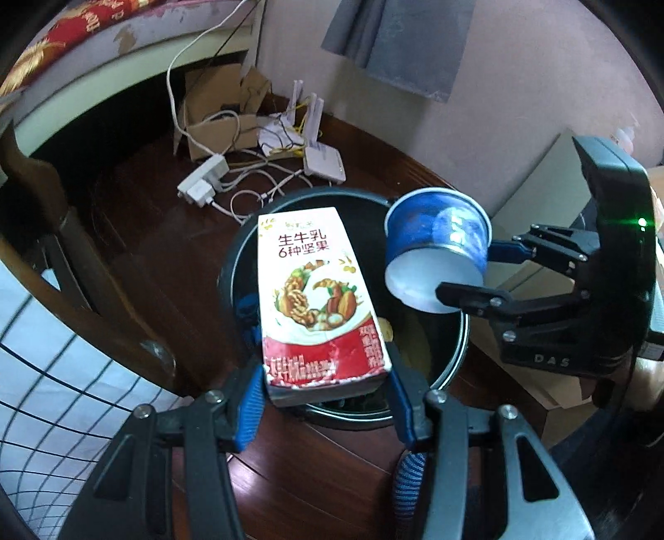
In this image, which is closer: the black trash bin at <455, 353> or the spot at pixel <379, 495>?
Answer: The black trash bin at <455, 353>.
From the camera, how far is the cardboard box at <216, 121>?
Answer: Approx. 20.4 in.
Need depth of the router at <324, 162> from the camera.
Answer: Approx. 23.9 in.
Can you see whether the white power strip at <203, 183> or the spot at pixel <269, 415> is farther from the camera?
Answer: The white power strip at <203, 183>.
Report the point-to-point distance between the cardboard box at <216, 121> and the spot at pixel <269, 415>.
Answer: Approx. 26.8 in.
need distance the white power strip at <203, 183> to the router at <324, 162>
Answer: Approx. 12.0 in.
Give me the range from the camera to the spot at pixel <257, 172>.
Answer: Approx. 23.3 in.
